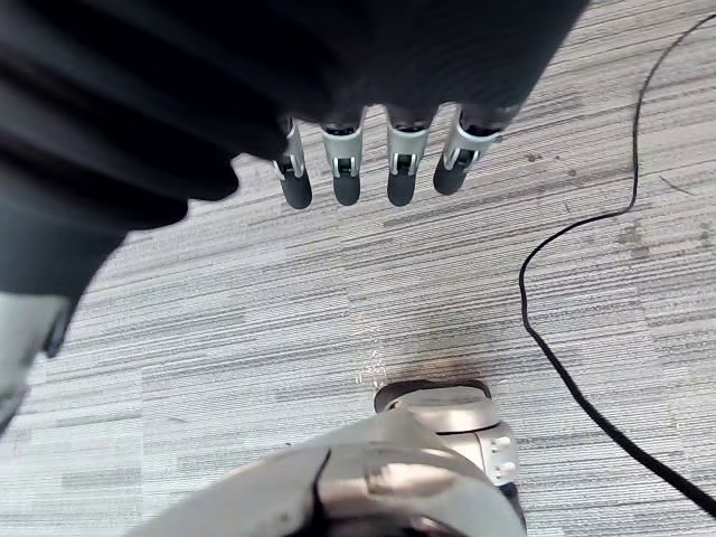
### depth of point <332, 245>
around 644 millimeters

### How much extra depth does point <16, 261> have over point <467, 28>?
around 37 millimeters

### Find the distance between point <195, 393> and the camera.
around 683 millimeters

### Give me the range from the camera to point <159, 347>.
around 714 millimeters

